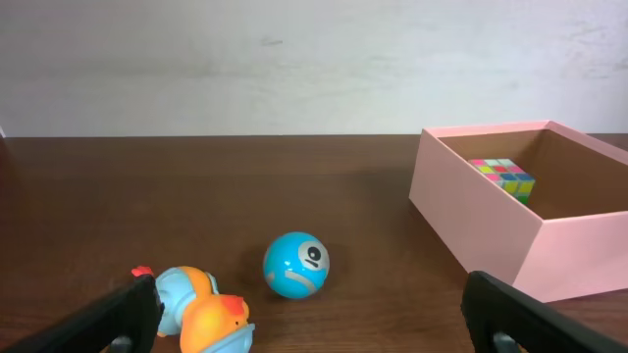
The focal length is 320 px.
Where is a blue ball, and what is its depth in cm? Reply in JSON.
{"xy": [295, 258], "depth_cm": 26.0}
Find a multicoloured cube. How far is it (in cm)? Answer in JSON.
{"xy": [502, 172], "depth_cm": 38.2}
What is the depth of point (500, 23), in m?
0.537
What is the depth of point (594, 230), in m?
0.237
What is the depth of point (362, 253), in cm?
34.3
